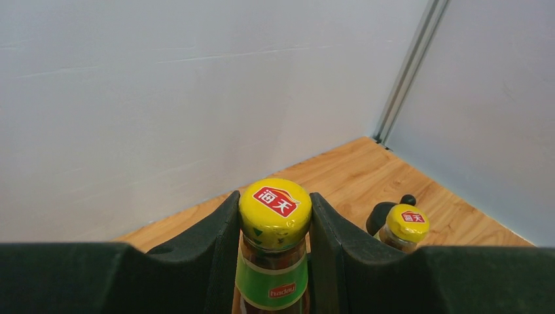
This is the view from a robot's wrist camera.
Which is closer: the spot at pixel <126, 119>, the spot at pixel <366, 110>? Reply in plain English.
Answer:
Between the spot at pixel <366, 110> and the spot at pixel <126, 119>, the nearer to the camera turns out to be the spot at pixel <126, 119>.
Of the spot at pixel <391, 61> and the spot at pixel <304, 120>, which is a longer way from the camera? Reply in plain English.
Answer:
Of the two, the spot at pixel <391, 61> and the spot at pixel <304, 120>, the farther is the spot at pixel <391, 61>.
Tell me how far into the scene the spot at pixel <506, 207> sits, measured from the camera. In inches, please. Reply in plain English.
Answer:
The spot at pixel <506, 207> sits 23.2 inches from the camera.
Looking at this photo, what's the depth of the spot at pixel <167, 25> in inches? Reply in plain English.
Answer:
The camera's distance to the spot at pixel <167, 25> comes out to 11.1 inches.
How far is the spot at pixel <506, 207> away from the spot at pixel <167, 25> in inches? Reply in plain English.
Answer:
In the real scene, the spot at pixel <506, 207> and the spot at pixel <167, 25> are separated by 27.7 inches, point to point.
